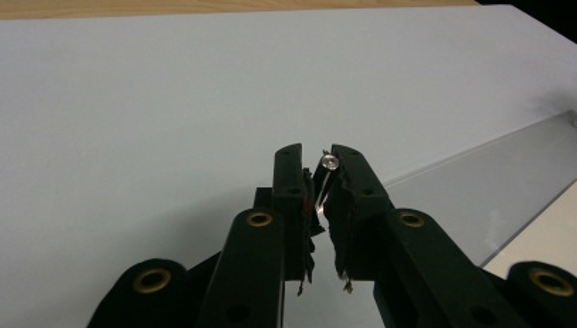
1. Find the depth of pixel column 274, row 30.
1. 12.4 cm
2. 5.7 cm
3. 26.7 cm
3
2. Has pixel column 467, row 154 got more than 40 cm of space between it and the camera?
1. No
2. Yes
1
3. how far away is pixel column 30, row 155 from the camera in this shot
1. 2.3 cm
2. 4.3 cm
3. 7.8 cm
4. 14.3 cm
4
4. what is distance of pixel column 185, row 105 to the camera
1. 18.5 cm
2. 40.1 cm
1
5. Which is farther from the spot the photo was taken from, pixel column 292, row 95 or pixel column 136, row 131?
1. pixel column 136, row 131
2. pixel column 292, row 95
2
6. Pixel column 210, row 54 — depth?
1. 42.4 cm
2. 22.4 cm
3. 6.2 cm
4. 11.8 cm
2
